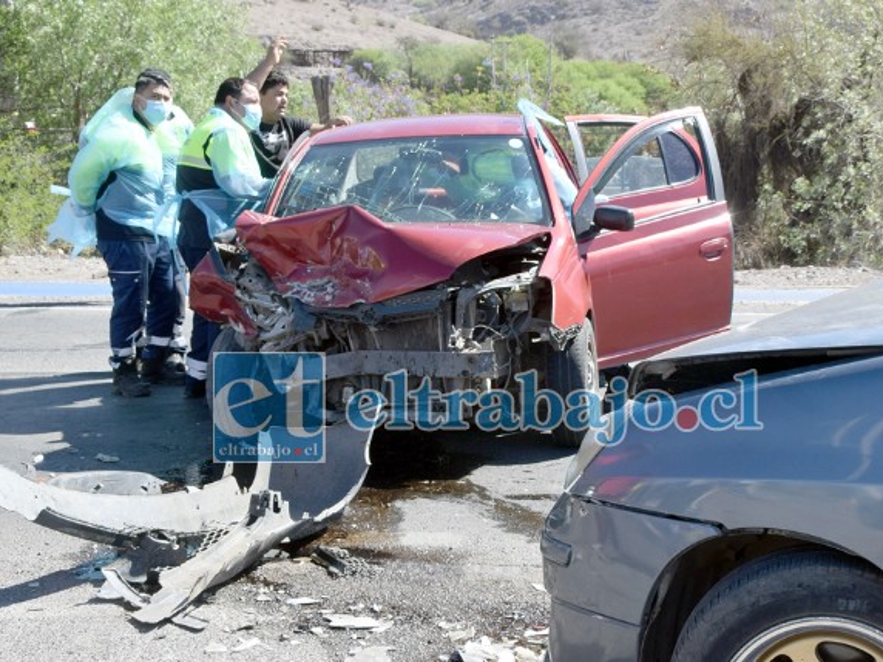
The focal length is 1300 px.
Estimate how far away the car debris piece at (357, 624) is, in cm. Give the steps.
Endpoints: (326, 620), (391, 624)
True size ≈ 24.9 cm
Size in pixels = √((391 − 326)² + (624 − 620)²) = 65 px
Distance = focal length × true size ÷ size in pixels = 1300 × 24.9 ÷ 65 = 498.0 cm
